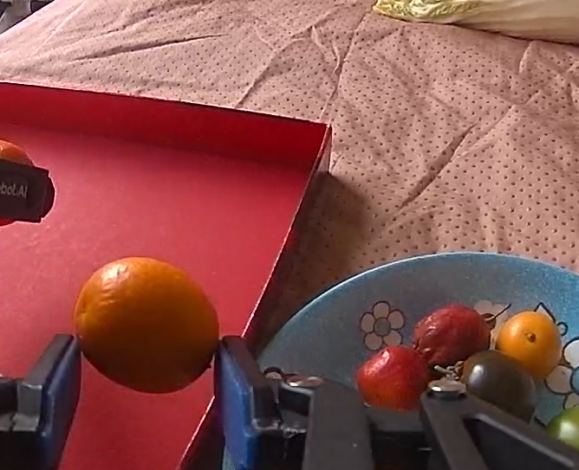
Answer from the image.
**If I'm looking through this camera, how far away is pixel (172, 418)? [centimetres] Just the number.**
25.7

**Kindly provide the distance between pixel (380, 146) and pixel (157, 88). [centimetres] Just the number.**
17.0

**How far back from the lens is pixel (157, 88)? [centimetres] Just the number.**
45.3

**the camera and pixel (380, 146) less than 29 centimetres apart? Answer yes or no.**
no

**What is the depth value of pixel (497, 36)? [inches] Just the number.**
18.9

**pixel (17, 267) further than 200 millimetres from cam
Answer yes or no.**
yes

